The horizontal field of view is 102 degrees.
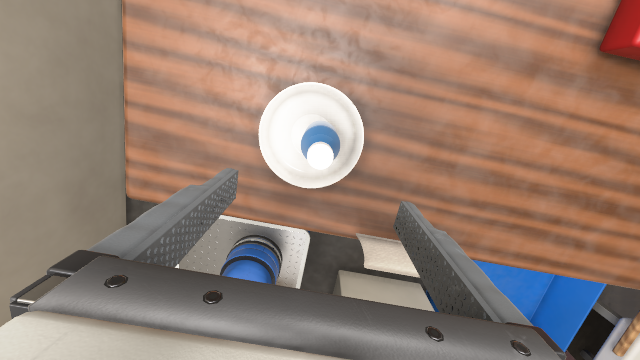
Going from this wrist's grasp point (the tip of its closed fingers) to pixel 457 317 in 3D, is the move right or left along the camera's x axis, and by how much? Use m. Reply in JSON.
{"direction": "right", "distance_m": 0.042}

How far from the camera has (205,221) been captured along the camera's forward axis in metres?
0.149

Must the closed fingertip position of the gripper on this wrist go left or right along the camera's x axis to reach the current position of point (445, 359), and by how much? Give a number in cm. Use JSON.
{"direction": "right", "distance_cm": 3.1}

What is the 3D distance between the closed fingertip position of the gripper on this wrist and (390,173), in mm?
335

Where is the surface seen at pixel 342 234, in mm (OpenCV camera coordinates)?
(47, 115, 551)

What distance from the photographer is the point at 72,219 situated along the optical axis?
101.0 cm

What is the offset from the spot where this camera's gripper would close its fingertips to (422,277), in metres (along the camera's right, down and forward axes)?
(0.060, 0.040, -0.058)

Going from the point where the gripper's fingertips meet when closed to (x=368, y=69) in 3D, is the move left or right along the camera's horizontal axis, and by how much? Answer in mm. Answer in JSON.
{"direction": "right", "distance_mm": 86}

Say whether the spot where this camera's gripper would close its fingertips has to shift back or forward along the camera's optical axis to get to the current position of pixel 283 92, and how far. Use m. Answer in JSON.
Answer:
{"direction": "forward", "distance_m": 0.217}

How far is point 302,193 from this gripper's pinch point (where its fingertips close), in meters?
0.318

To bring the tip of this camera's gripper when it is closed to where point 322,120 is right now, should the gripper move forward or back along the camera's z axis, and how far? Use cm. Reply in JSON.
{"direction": "forward", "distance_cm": 26.7}

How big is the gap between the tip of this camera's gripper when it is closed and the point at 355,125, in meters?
0.277

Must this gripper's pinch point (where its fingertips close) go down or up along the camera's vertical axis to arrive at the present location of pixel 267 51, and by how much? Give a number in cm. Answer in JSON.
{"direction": "up", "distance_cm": 23.6}

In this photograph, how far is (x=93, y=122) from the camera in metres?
1.022

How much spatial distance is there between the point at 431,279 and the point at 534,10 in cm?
52.8

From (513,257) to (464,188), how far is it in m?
0.204

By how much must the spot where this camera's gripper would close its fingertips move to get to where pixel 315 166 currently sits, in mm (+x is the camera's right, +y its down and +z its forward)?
(-4, -32, 107)

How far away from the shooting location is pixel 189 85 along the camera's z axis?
1.526ft

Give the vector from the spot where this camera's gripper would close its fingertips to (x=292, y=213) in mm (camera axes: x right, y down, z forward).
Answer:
(-55, 53, 329)

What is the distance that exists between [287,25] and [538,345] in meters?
0.488
